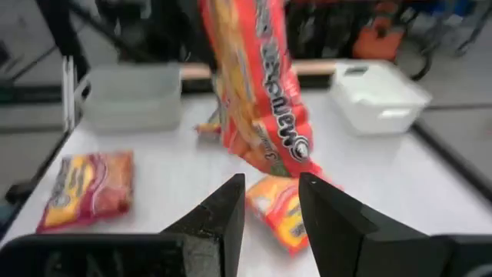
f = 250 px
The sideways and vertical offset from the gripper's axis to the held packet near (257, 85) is 0.005 metres left and 0.038 metres up.
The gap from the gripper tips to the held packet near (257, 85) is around 0.046 metres.
